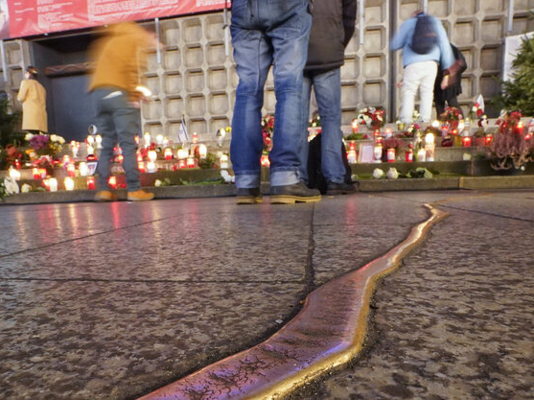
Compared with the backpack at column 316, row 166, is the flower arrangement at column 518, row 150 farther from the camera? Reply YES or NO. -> YES
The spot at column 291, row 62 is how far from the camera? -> The depth is 208.6cm.
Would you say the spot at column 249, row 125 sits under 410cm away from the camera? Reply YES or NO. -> YES
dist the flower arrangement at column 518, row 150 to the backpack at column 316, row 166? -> The distance is about 177.0cm.
